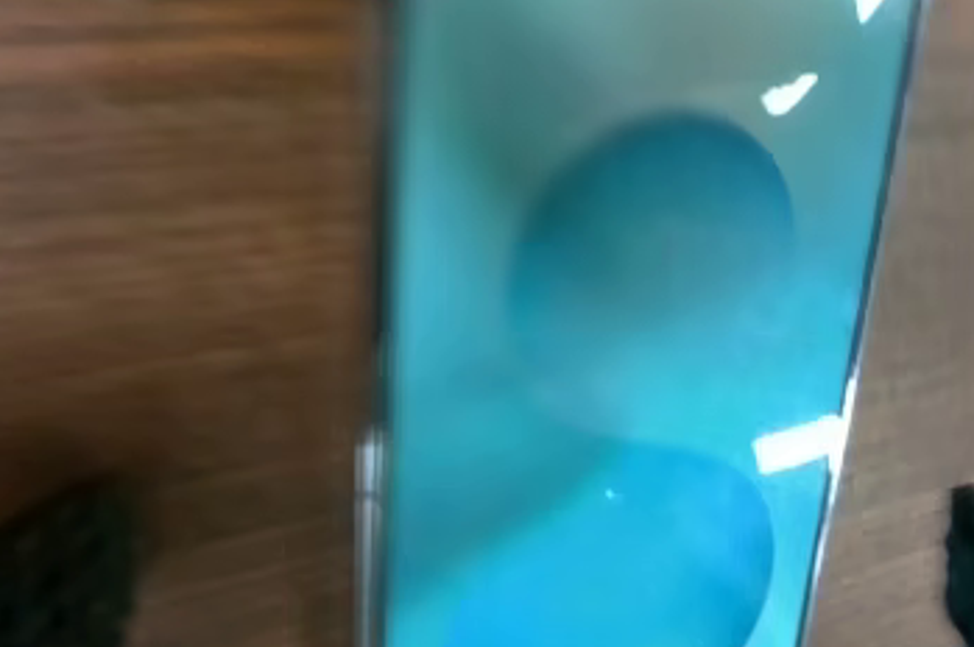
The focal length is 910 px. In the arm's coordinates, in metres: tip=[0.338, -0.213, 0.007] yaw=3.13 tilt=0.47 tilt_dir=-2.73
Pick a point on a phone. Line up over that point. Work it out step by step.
Phone: at (651, 23)
Going straight down, the gripper lands at: (492, 466)
Gap right in the picture ≈ 0.017 m
Gap up in the picture ≈ 0.052 m
Picture right, in the arm's axes = (cos(yaw), sin(yaw)) = (cos(3.13), sin(3.13)) = (-1.000, 0.012)
Picture up, in the arm's axes = (-sin(yaw), cos(yaw)) = (-0.012, -1.000)
Move = gap right × picture right + gap up × picture up = 0.017 × (-1.000, 0.012) + 0.052 × (-0.012, -1.000) = (-0.018, -0.052) m
Target = tip + move = (0.338, -0.213) + (-0.018, -0.052) = (0.320, -0.265) m
Length of the move = √((-0.018)² + (-0.052)²) = 0.055 m
Lined up before the move (within 0.02 m)? 0.055 ≥ 0.02, so no
